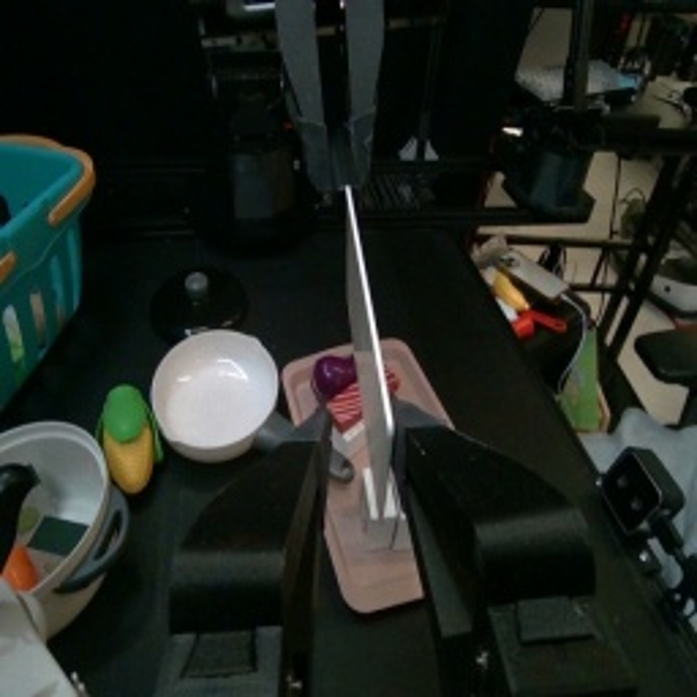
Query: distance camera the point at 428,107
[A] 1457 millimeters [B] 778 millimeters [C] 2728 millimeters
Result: B
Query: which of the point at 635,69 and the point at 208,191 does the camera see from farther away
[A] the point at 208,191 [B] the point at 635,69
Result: B
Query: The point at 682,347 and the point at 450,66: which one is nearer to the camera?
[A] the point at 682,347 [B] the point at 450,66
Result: A
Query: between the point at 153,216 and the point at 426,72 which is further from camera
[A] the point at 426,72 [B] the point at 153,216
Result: A
